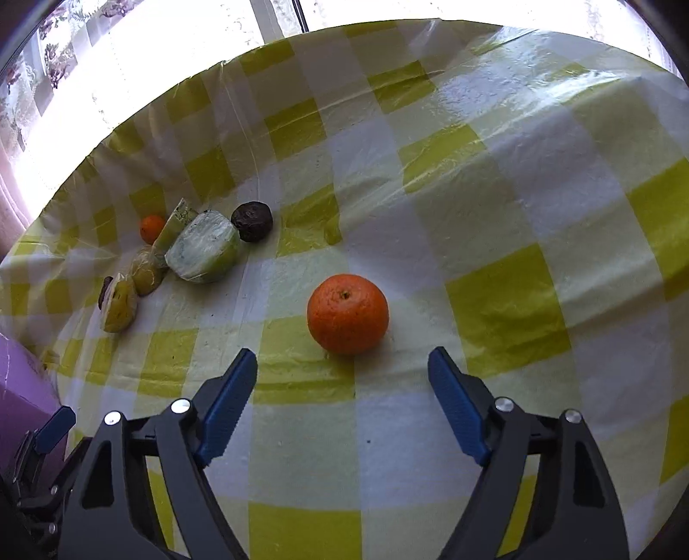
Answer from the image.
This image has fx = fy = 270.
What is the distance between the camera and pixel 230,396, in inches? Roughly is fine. About 3 in
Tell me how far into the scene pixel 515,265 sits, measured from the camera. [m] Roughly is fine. About 0.11 m
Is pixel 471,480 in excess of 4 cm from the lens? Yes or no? Yes
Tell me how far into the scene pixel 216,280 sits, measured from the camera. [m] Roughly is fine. About 0.20 m
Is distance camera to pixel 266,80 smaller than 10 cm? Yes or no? No
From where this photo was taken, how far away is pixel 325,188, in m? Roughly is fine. About 0.21 m
